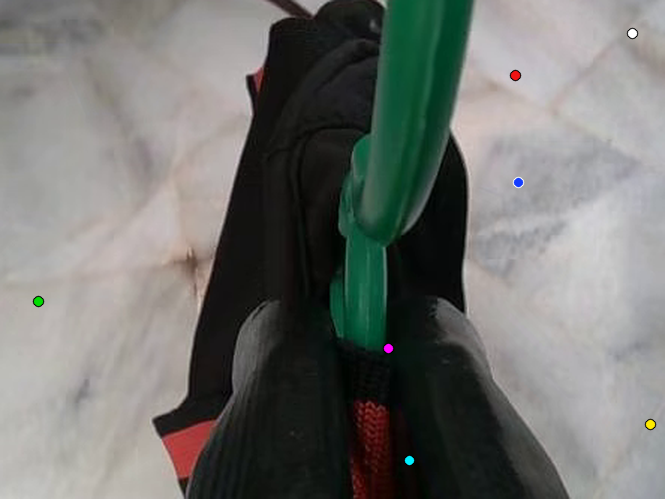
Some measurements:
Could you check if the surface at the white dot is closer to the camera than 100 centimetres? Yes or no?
yes
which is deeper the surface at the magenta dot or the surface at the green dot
the surface at the green dot
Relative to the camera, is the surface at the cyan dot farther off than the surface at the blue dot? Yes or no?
no
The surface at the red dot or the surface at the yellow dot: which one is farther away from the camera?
the surface at the red dot
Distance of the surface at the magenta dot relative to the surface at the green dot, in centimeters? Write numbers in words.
seventy-nine centimetres
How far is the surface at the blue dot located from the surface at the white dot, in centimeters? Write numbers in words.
twenty-seven centimetres
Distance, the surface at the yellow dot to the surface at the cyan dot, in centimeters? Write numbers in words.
sixty-seven centimetres
